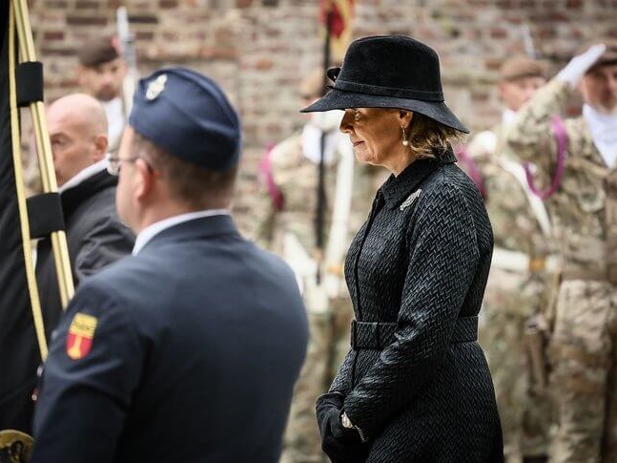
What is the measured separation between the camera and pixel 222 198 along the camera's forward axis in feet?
14.1

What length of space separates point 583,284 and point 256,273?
285 inches

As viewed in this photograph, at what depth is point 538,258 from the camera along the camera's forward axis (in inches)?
509

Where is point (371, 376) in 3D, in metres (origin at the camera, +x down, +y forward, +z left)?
(0.32, 5.45, -0.14)

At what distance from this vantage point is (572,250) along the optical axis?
1151 cm

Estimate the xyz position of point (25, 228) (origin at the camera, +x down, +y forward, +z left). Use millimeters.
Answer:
(-6, 5644, 641)

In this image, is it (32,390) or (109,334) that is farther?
(32,390)

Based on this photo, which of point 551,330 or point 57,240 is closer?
point 57,240

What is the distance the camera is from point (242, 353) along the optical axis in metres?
4.12

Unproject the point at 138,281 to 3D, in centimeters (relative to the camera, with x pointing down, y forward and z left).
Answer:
(8, 398, 27)

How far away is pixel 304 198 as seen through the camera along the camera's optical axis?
41.9 feet

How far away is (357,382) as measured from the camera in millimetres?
5743

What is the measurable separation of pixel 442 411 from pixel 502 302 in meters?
7.32

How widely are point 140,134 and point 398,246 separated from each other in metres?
1.41

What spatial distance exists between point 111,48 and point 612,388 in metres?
3.73

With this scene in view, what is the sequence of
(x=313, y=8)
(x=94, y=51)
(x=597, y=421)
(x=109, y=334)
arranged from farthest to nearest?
(x=313, y=8), (x=94, y=51), (x=597, y=421), (x=109, y=334)

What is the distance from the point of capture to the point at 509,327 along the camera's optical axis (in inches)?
503

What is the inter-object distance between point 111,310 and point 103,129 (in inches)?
161

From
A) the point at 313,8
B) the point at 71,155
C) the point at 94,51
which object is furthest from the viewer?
the point at 313,8

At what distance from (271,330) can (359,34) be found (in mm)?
11944

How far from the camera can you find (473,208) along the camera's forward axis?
5573 millimetres

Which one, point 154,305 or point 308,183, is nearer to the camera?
point 154,305

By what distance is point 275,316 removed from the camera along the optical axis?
14.1 feet
